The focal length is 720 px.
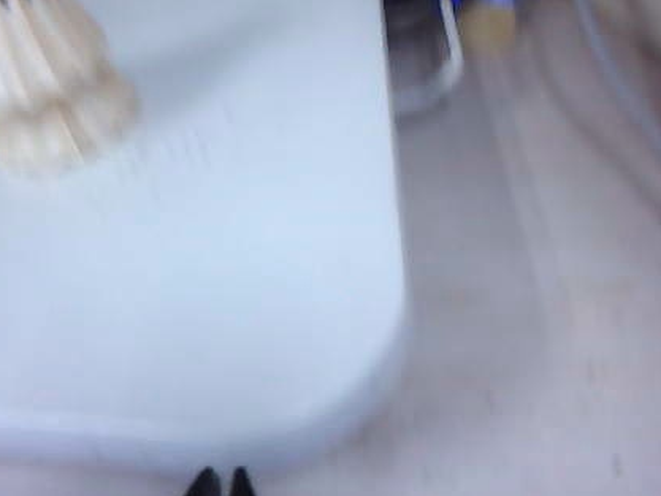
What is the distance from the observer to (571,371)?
242 mm

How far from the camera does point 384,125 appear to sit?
25.7 cm

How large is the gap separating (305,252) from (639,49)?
0.796ft

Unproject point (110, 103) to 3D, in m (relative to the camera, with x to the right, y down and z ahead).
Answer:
(-0.087, -0.057, 0.277)

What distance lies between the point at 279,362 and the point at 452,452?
0.07 metres

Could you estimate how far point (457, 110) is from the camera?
0.36 m

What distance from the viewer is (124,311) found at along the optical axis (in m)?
0.21

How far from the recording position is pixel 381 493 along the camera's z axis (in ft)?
0.73

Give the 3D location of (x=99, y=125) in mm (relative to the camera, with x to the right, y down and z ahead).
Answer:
(-90, -47, 274)

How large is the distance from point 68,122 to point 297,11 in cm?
12.6

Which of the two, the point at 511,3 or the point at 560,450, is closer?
the point at 560,450

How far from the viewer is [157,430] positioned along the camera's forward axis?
0.18 meters

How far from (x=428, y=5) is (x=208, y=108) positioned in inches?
6.53

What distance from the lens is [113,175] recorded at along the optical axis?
26.4cm

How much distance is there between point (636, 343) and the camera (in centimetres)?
24.6

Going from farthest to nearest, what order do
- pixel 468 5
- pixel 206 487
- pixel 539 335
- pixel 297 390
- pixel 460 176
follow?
pixel 468 5 > pixel 460 176 > pixel 539 335 > pixel 297 390 > pixel 206 487

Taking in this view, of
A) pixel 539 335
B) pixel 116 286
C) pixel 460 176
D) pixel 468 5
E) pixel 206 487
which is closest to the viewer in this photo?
pixel 206 487

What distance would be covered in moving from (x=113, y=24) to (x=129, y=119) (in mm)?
100

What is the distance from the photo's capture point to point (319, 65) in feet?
0.97

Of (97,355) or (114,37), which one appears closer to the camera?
(97,355)

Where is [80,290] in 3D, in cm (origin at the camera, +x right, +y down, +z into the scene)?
(-7.8, 1.3, 22.2)

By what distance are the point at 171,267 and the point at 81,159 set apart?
0.08 meters

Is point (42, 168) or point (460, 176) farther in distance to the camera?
point (460, 176)
